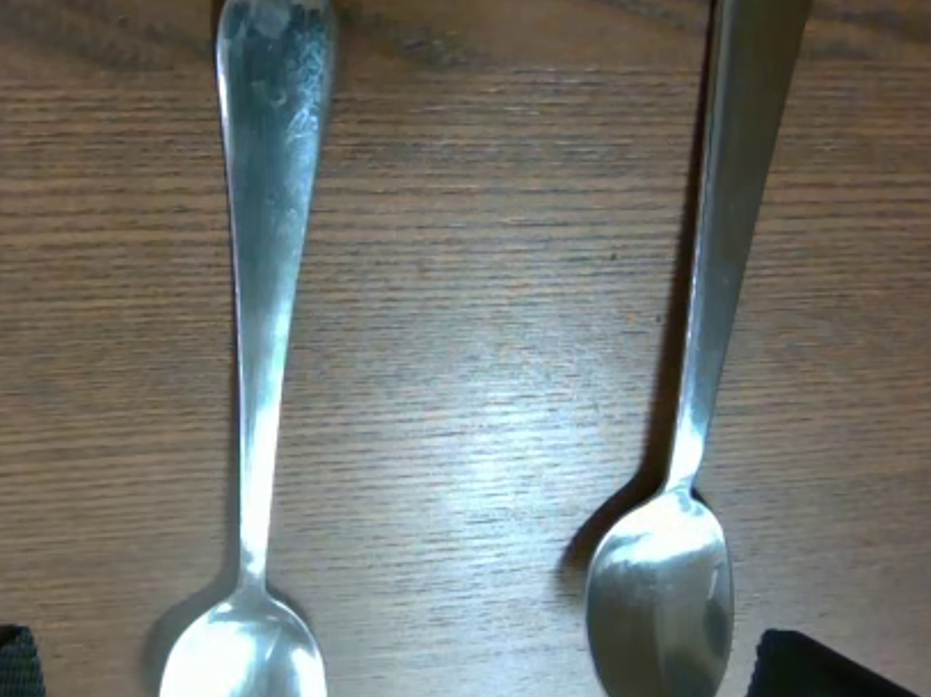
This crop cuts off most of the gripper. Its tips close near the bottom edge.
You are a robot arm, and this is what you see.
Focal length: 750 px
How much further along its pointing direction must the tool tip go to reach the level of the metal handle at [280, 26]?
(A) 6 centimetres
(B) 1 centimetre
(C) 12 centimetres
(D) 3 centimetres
(A) 6 centimetres
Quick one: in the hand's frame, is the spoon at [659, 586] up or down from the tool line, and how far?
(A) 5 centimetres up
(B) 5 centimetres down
(B) 5 centimetres down
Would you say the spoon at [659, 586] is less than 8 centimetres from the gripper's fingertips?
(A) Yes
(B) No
(B) No
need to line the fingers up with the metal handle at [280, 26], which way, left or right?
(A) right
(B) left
(B) left
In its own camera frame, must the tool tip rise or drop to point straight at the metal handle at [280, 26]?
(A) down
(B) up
(B) up
